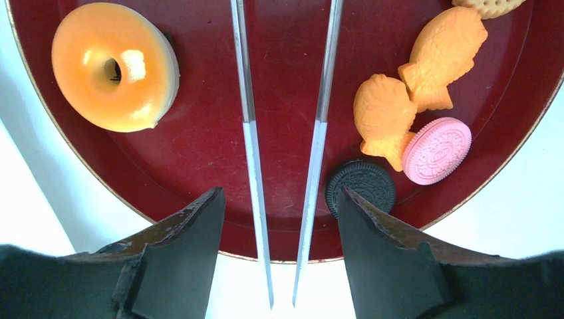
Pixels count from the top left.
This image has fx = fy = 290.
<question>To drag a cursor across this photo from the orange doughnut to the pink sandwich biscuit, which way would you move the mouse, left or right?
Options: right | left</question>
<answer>right</answer>
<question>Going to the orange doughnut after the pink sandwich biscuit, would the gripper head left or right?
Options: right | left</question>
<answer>left</answer>
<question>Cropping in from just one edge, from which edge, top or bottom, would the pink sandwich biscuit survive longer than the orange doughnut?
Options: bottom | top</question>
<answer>top</answer>
